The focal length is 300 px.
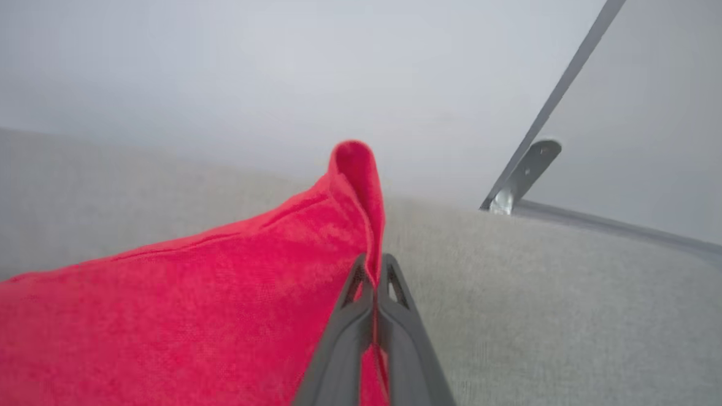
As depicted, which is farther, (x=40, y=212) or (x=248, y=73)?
(x=248, y=73)

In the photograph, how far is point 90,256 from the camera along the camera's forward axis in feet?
0.790

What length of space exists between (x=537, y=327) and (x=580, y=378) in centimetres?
4.3

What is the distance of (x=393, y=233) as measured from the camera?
0.268 meters

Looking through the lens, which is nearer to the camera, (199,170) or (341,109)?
(199,170)

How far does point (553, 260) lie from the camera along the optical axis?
0.866 ft

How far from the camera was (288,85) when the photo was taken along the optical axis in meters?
0.372

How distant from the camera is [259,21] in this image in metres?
0.313

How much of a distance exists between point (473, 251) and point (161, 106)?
0.451 m

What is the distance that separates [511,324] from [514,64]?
0.826 feet

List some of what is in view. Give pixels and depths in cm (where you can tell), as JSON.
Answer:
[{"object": "metal bracket", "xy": [527, 172]}, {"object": "garment", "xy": [195, 314]}, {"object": "table", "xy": [564, 295], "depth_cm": 24.5}]

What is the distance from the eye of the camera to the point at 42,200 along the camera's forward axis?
0.900 feet

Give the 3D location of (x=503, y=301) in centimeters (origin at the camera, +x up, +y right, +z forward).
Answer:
(-7.9, 11.4, 23.7)

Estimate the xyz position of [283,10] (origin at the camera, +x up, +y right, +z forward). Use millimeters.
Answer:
(188, -75, 299)

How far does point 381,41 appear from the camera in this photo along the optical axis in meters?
0.309

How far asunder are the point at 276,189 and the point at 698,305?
40.6 centimetres

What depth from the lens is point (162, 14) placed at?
0.320 m

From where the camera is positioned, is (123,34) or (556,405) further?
(123,34)
